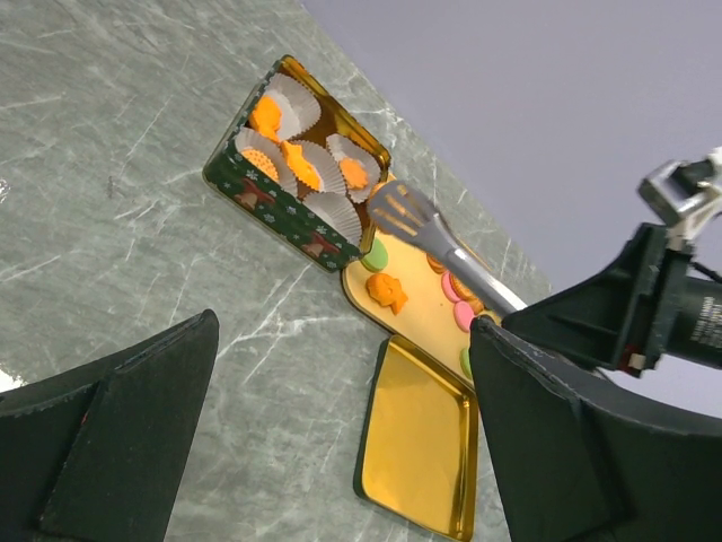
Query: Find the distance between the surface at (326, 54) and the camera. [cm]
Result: 62.1 cm.
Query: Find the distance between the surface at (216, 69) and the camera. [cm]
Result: 45.9 cm.
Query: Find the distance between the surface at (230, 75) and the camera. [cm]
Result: 47.0 cm.
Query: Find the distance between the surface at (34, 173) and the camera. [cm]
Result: 30.2 cm.
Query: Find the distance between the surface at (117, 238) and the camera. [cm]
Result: 32.7 cm.
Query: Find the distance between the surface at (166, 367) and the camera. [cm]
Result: 11.2 cm.
